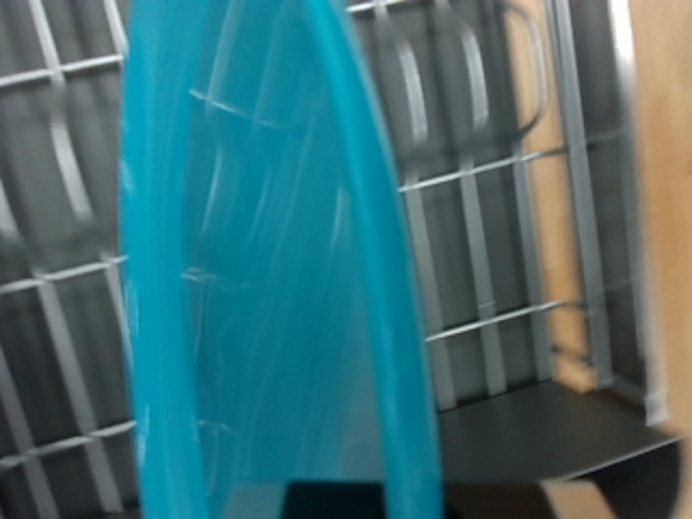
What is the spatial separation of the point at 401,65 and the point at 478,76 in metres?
0.043

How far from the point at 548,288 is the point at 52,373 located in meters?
0.269

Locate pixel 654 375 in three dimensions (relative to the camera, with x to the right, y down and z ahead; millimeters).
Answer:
(140, 55, 315)

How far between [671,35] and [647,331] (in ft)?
0.678

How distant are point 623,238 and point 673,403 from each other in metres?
0.203

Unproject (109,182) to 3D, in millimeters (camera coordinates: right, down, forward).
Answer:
(-121, -37, 326)

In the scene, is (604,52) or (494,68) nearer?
(604,52)

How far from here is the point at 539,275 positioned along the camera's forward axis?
1.238 feet

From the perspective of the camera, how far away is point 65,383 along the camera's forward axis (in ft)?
1.106

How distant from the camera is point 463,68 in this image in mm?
349

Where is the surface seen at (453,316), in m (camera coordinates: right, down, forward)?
(0.054, 0.033, 0.375)

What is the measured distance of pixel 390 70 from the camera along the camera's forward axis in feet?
1.114

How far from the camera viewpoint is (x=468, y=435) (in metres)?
0.348

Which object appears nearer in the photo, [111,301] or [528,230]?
[111,301]

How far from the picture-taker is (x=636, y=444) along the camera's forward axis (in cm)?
30.8

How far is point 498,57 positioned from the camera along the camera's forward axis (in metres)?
0.350

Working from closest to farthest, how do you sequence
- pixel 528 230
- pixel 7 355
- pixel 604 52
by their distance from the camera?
pixel 604 52
pixel 7 355
pixel 528 230

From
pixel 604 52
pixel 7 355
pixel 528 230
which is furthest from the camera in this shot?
pixel 528 230

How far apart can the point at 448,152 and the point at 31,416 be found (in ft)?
0.834

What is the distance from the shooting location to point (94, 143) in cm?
32.2

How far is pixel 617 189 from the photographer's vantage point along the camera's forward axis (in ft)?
1.011

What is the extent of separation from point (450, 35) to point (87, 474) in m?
0.295
